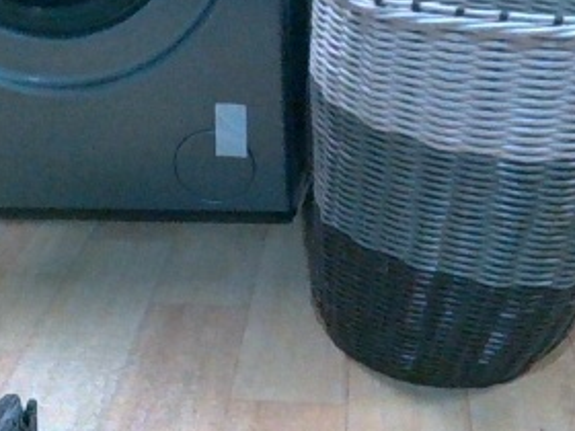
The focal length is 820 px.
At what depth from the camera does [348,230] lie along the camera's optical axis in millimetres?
838

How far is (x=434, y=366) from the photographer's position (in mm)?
850

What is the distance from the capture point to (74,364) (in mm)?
918

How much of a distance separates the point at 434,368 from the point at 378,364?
65mm

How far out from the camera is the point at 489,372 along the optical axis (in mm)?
851

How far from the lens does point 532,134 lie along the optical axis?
68.5 cm

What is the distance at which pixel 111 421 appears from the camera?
0.84m

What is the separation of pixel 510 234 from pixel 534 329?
0.424 feet

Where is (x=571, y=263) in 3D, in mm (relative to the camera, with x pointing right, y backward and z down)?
(267, -769, 46)

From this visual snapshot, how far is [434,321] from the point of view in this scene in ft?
2.68

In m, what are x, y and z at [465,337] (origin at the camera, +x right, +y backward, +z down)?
(0.178, -0.820, 0.123)

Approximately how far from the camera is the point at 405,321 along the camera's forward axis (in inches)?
32.79

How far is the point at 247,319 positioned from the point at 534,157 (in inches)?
16.58

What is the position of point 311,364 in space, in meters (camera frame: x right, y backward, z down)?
(0.026, -0.913, 0.166)

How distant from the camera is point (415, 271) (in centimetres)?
79.5

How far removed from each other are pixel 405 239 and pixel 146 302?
14.67 inches
